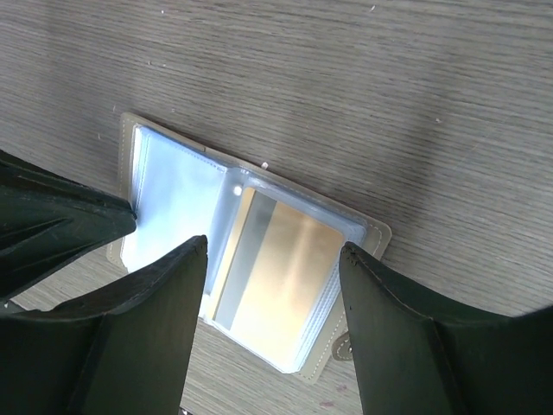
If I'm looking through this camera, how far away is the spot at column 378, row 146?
0.148 m.
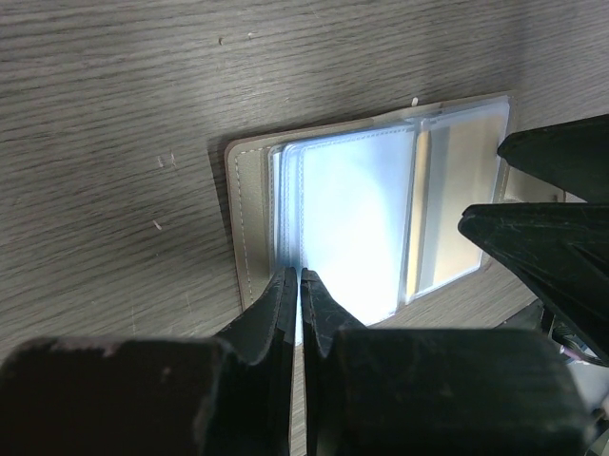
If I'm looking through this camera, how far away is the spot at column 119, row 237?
0.118 m.
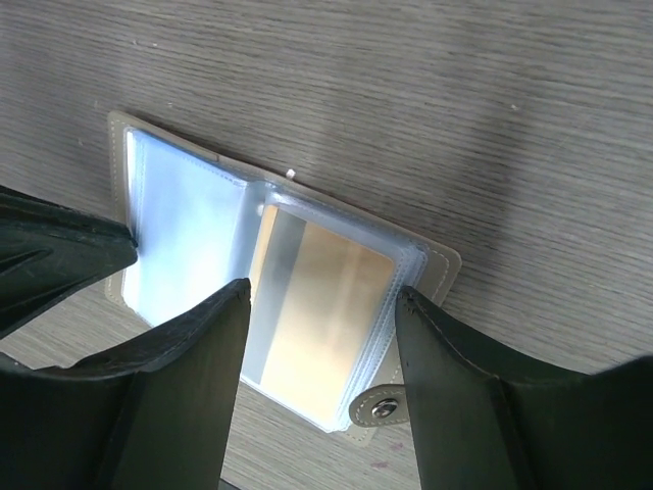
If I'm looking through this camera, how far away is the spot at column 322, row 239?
0.152 m.
